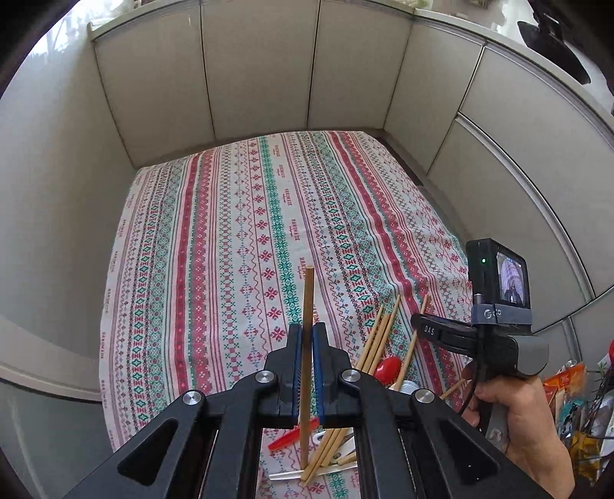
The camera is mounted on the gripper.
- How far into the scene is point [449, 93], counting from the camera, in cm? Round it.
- 55 cm.
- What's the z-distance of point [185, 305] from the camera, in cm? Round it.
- 28 cm.
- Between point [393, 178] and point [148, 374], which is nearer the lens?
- Point [148, 374].
